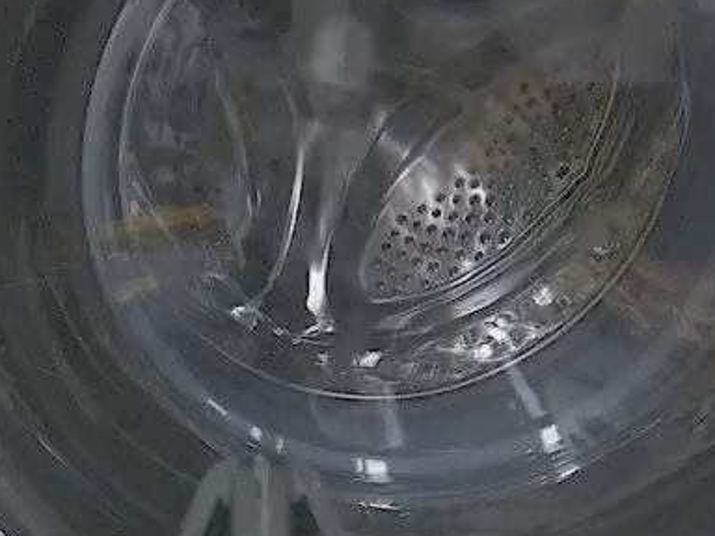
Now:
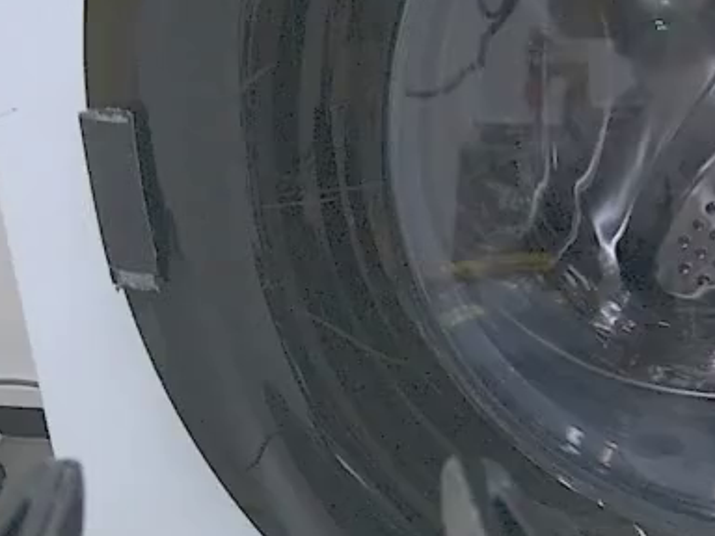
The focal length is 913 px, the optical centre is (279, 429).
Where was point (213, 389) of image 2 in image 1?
out of view
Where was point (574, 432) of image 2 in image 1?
[265, 441]
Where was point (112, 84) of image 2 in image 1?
out of view
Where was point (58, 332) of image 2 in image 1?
out of view
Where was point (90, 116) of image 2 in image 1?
out of view
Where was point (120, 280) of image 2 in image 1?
out of view
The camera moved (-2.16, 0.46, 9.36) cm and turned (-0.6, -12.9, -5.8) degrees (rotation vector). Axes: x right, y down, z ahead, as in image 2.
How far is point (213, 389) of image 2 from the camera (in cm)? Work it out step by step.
In image 1: out of view, so can't triangulate
Depth by eye ≈ 34.1 cm
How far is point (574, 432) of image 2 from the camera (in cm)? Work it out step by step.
In image 1: (265, 441)
Lens distortion: small
Without the rotation = (265, 441) rotated by (0.6, 12.9, 5.8) degrees = (472, 441)
Parallax in x = 472 − 574 = -102 px
Pixels from centre = 472 − 279 = 193 px
Depth = (focal length × move right − pixels from centre × move ahead) ÷ parallax = (913 × (-2.16) − 193 × 9.36) ÷ (-102) = (-1972.08 − 1806.48) ÷ (-102) = -3778.56 ÷ (-102) = 37.0 cm
